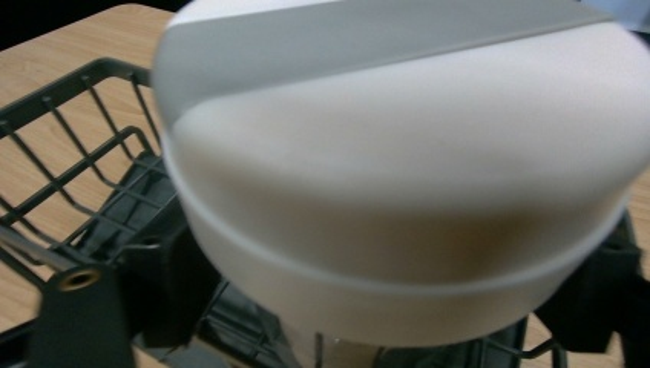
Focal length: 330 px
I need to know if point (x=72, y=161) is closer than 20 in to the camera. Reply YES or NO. YES.
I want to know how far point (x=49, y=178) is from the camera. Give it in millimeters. About 160 mm.
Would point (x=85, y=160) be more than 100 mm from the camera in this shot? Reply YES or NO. YES.
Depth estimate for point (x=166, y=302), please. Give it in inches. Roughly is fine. About 3 in.
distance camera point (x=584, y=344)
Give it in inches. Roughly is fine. About 3 in.
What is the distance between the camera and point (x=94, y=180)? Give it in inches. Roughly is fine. About 10 in.
